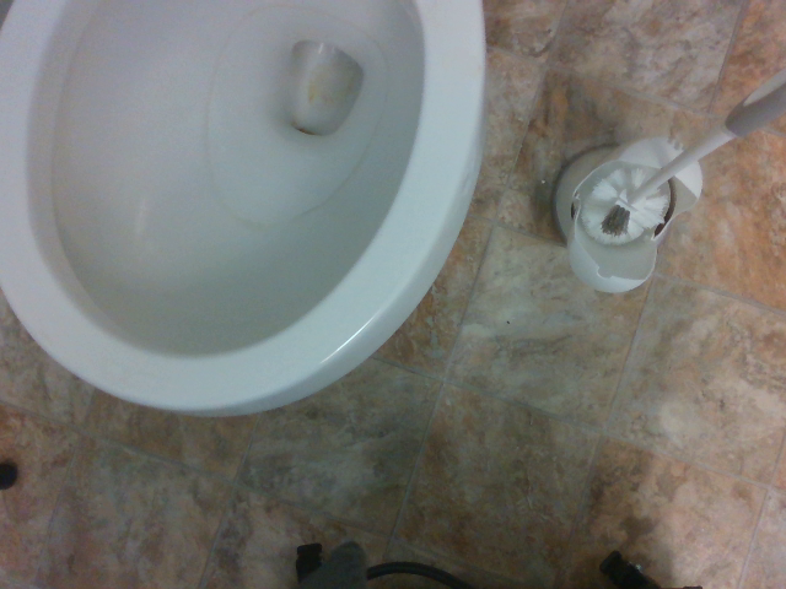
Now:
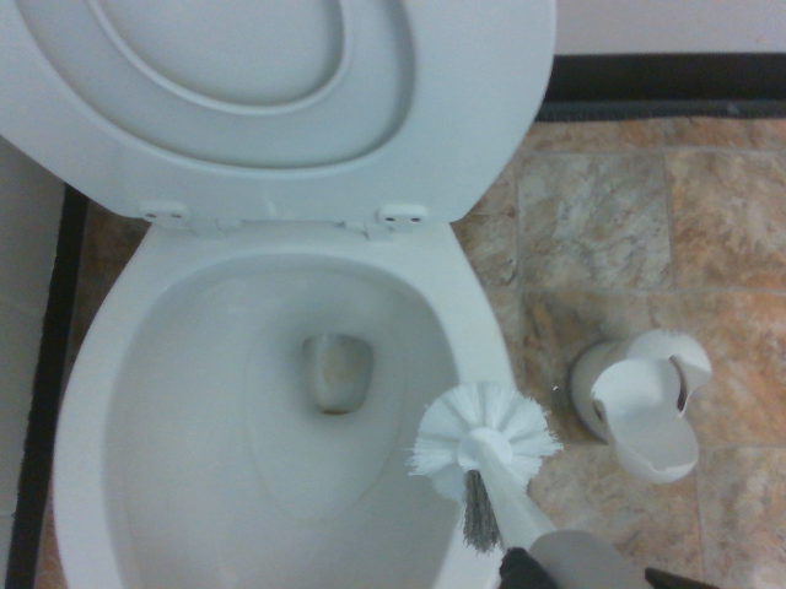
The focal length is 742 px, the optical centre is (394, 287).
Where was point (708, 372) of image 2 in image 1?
[696, 196]
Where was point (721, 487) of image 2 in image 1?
[666, 320]
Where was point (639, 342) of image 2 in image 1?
[639, 145]
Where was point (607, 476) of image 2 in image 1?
[560, 277]
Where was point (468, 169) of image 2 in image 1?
out of view
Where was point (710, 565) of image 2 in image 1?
[625, 384]
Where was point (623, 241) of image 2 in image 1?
[676, 44]
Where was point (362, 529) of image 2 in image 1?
[294, 242]
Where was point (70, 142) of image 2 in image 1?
out of view
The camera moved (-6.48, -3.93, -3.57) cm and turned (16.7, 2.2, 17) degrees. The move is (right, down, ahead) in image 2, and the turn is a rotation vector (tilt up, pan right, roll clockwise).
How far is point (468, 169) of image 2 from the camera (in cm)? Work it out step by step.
In image 1: out of view, so can't triangulate
Depth by eye ≈ 49.6 cm
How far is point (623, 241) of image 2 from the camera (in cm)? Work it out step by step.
In image 1: (676, 44)
Lens distortion: small
Corrected for the turn = (676, 44) rotated by (-16.7, -2.2, -17) degrees = (581, 206)
Parallax in x = 581 − 623 = -42 px
Pixels from centre = 581 − 394 = 187 px
Depth = (focal length × move right − pixels from centre × move ahead) ÷ parallax = (742 × (-6.48) − 187 × (-3.57)) ÷ (-42) = (-4808.16 − (-667.59)) ÷ (-42) = -4140.57 ÷ (-42) = 98.6 cm
